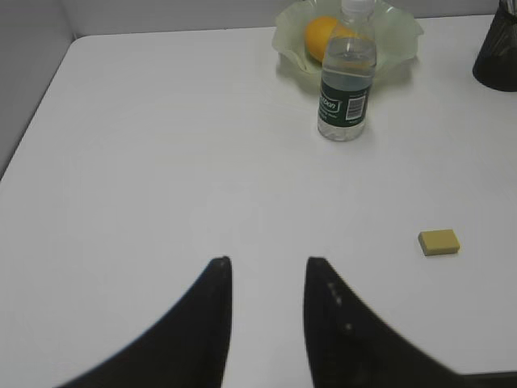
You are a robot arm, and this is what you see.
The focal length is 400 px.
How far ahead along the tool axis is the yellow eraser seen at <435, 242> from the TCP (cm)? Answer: ~24.0 cm
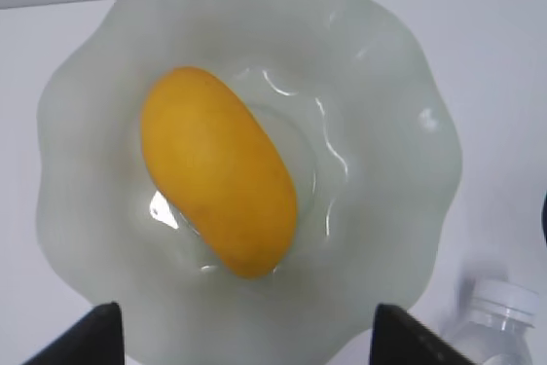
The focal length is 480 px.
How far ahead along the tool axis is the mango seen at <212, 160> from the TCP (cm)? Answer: ~13.0 cm
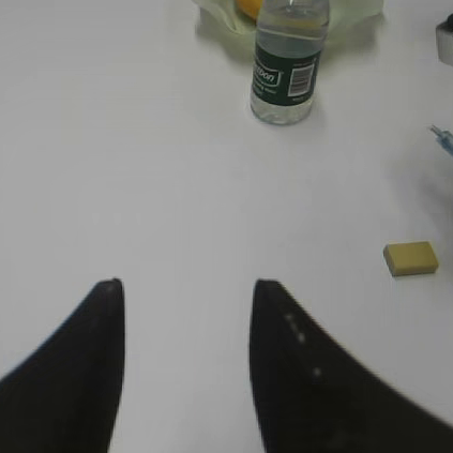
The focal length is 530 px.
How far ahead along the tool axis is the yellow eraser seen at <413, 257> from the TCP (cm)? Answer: ~24.1 cm
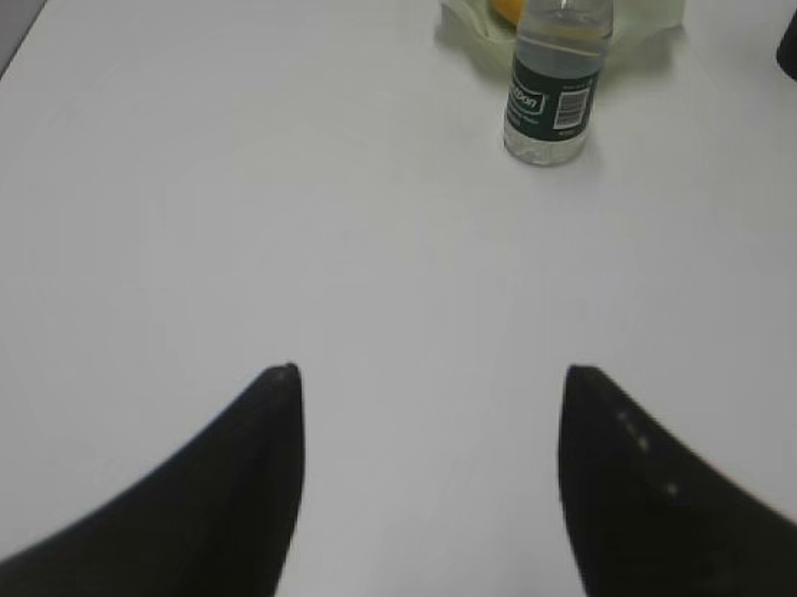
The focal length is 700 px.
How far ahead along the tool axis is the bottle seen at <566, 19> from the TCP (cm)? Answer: ~33.7 cm
